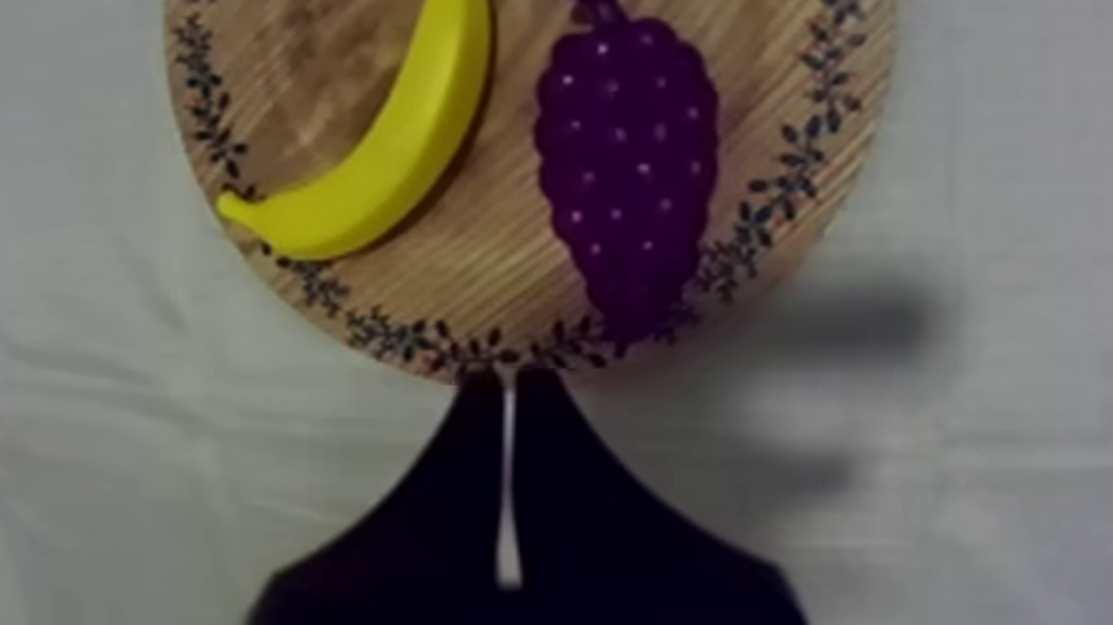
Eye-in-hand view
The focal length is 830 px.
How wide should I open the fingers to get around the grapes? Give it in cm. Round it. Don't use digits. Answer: Six centimetres.
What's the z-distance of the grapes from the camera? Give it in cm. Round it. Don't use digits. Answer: Twenty-eight centimetres.
